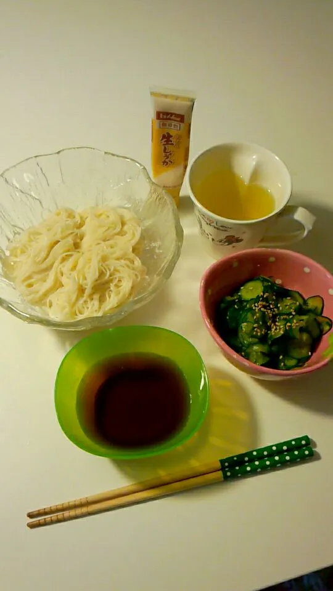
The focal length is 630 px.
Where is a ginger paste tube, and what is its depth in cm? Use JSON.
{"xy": [171, 136], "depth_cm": 52.9}
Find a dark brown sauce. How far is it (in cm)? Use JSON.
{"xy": [133, 400], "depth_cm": 50.2}
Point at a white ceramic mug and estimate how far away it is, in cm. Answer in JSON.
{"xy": [254, 173], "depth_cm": 55.1}
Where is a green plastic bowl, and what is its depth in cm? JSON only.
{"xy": [117, 348], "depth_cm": 50.4}
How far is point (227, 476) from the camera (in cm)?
46.6
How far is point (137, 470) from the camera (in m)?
0.47
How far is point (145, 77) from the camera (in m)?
0.71
